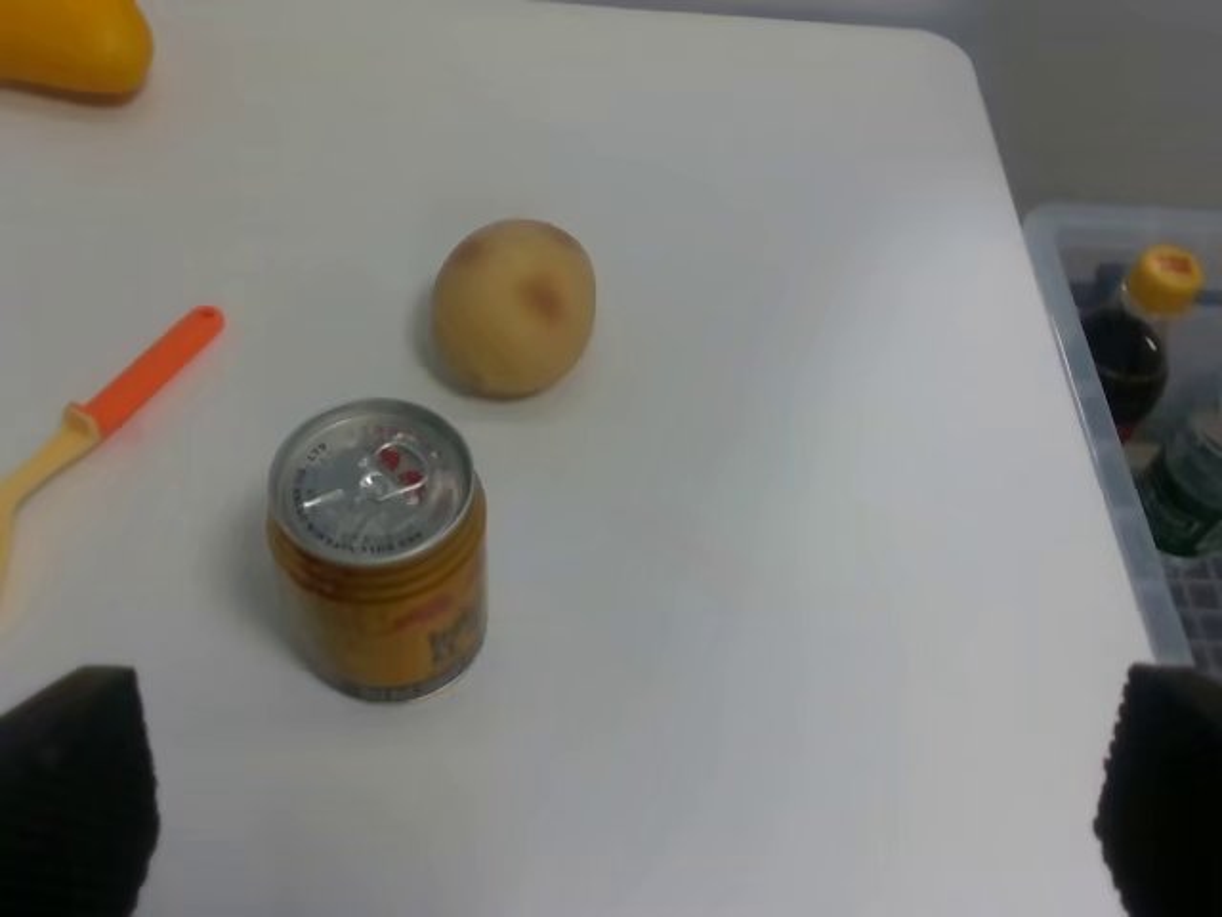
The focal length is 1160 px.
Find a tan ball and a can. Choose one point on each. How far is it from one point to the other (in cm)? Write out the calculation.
Tan ball: pixel (514, 308), depth ≈ 44.6 cm
Can: pixel (379, 545), depth ≈ 33.1 cm
Difference across the image ≈ 8.7 cm
Depth difference = 44.6 − 33.1 = 11.5 cm
Total distance = √(difference across the image² + depth difference²) = √(8.7² + 11.5²) = 14.4 cm
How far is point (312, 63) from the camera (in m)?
0.593
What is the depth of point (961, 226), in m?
0.573
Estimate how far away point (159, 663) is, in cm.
39.3
